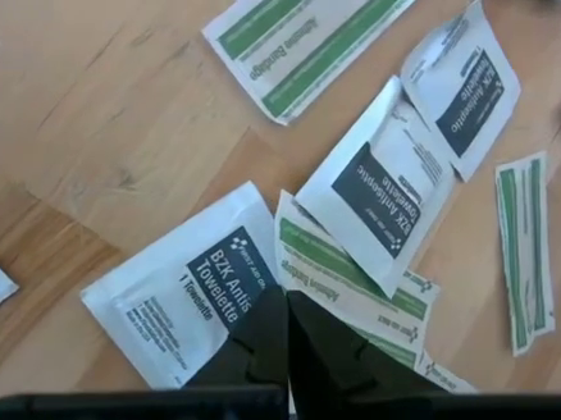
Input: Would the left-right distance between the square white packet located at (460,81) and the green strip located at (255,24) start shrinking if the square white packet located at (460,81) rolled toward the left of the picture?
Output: yes
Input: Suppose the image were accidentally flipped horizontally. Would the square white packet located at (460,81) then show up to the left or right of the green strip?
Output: left
